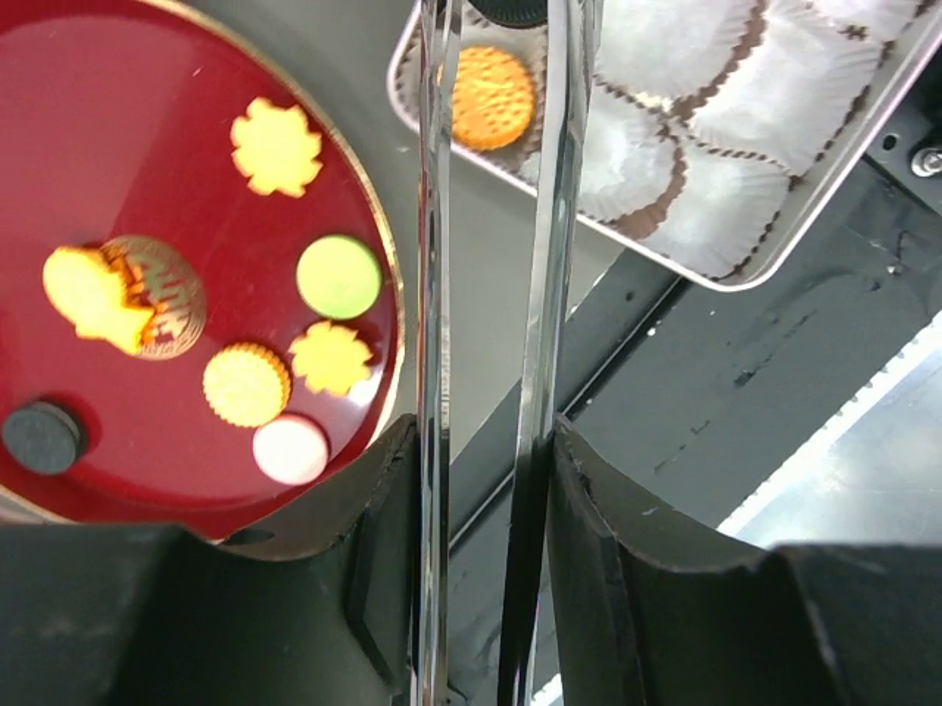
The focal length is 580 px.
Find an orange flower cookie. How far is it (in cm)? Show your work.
Location: (331, 359)
Endpoints: (307, 330), (352, 385)
Apparent span = √((352 - 307)² + (385 - 330)²) = 71 px
True span ≈ 3.8 cm
Depth = focal length · true span / apparent span = 580 · 3.8 / 71 = 31.0 cm
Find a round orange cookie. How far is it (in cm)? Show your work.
Location: (495, 94)
Endpoints: (494, 49), (494, 149)
Apparent span = 149 - 49 = 100 px
True span ≈ 4.5 cm
Depth = focal length · true span / apparent span = 580 · 4.5 / 100 = 26.1 cm
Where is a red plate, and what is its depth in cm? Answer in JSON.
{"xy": [125, 94], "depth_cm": 28.5}
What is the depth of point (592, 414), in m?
0.334
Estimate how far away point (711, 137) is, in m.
0.251
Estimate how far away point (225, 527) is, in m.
0.353
